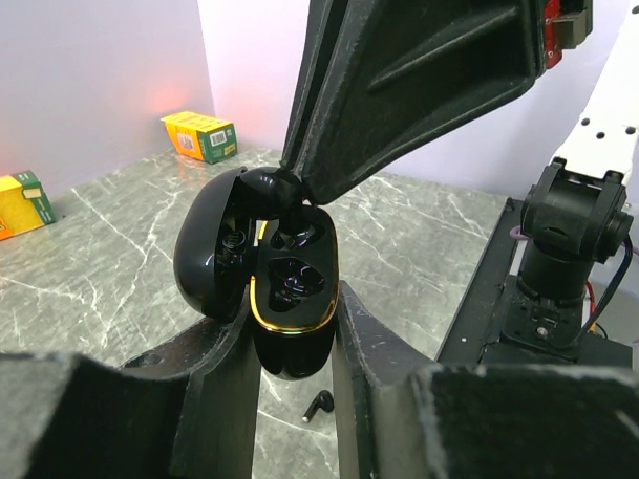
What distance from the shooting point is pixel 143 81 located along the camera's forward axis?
2.669 ft

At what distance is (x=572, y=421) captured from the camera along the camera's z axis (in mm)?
31

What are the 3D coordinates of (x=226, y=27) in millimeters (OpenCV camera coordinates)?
(-195, -443, 851)

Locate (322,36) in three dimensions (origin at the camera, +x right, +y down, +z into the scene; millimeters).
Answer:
(1, -61, 122)

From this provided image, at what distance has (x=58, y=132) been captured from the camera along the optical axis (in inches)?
27.97

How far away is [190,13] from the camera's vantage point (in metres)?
0.849

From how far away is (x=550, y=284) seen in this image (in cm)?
42.7

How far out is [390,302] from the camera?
1.539ft

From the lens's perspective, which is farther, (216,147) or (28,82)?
(216,147)

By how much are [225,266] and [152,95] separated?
2.846 ft

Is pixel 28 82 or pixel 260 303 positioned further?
pixel 28 82

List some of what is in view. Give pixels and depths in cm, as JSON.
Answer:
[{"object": "open case", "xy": [294, 289], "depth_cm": 10.9}]

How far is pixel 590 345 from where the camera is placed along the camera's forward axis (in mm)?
399

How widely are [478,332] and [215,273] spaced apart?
0.407 m

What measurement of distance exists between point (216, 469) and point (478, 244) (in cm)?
53.9

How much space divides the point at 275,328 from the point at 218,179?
4.3 cm

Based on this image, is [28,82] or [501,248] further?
[28,82]

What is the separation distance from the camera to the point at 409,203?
0.665 m
